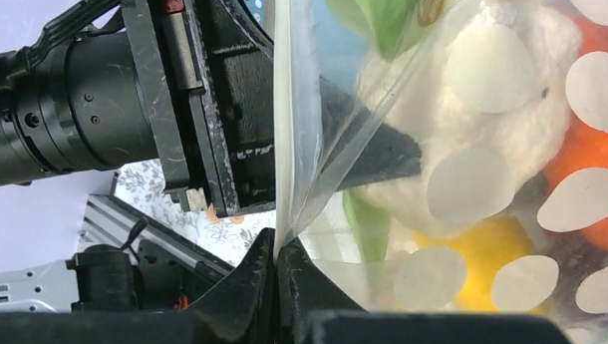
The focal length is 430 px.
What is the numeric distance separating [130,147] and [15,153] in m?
0.048

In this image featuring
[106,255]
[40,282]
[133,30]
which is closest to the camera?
[133,30]

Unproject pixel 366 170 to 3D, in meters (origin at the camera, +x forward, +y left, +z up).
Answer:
(0.182, -0.026, 0.001)

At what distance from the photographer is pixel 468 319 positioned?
0.111ft

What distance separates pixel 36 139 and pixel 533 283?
236 millimetres

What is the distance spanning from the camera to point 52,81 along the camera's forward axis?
0.166 meters

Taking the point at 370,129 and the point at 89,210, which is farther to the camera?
the point at 89,210

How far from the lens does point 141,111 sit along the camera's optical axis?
168 millimetres

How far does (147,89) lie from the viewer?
0.507ft

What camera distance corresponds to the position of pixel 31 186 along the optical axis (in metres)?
0.683

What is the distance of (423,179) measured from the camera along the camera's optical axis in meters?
0.192

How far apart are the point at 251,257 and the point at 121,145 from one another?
0.093 m

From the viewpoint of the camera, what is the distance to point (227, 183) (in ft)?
0.532

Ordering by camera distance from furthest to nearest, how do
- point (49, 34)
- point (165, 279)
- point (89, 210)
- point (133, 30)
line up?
1. point (89, 210)
2. point (165, 279)
3. point (49, 34)
4. point (133, 30)

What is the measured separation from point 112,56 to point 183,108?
0.037m

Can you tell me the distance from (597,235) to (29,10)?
28.98 inches

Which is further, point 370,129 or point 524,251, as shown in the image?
point 524,251

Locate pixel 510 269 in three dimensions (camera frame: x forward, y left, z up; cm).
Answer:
(21.0, -9.9, -4.7)

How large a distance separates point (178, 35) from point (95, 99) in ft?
0.143

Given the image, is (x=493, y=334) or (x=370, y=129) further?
(x=370, y=129)

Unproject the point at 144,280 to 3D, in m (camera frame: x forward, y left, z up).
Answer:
(0.509, 0.195, -0.132)

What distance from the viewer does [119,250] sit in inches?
18.98

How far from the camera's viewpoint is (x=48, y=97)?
166mm
